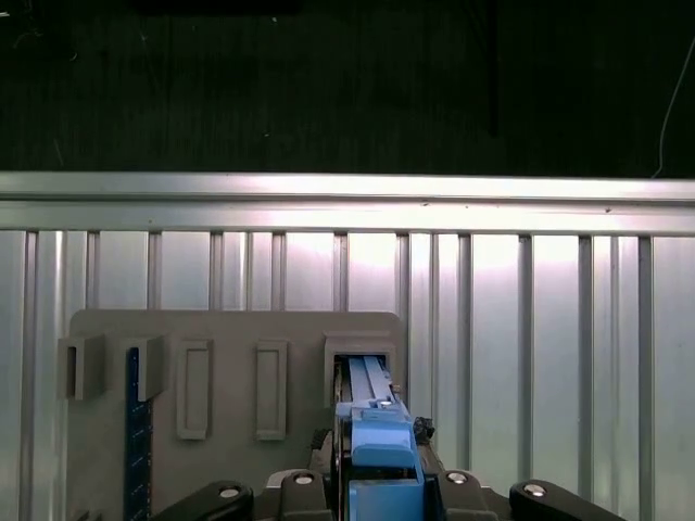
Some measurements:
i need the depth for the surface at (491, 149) about 1067 millimeters
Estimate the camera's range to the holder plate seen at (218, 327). about 264 millimeters
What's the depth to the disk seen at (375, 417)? about 131 millimeters
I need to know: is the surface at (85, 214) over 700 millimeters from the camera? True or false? false
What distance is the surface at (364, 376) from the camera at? about 192 millimeters
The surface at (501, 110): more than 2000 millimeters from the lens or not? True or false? false
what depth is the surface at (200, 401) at about 256 millimeters
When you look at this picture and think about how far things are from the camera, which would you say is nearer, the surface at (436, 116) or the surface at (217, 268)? the surface at (217, 268)
